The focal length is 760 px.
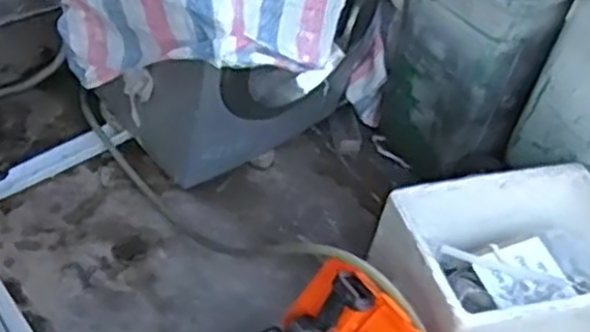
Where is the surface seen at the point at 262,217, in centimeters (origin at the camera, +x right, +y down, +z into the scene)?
(-9.3, 14.6, 214.1)

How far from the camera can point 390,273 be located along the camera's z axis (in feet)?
5.995

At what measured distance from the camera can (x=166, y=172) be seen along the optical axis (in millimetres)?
2174

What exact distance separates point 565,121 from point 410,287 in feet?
1.928

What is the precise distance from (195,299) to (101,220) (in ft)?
1.220

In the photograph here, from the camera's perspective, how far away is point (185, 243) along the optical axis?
204.2 centimetres

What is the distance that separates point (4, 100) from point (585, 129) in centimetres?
164.8

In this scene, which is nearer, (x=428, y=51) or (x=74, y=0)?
(x=74, y=0)

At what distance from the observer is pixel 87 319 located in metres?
1.810

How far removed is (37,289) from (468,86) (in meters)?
1.210

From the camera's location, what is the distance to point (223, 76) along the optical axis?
1.780 meters

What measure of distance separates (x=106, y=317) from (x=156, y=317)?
0.127 meters

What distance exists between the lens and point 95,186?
7.068 feet

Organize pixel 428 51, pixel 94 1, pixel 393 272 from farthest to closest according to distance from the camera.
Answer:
pixel 428 51, pixel 393 272, pixel 94 1

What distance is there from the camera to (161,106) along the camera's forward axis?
2.166m

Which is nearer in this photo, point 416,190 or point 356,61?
point 416,190

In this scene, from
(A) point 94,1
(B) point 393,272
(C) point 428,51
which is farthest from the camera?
(C) point 428,51

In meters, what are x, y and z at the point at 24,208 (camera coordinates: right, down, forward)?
(-0.765, 0.117, 2.061)

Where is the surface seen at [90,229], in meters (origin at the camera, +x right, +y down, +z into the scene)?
(-0.563, 0.172, 2.029)

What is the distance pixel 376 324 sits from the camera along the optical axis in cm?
158.2

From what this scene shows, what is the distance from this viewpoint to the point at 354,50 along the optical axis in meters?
2.254

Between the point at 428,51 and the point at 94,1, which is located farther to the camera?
the point at 428,51

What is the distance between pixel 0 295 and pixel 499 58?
1491 millimetres
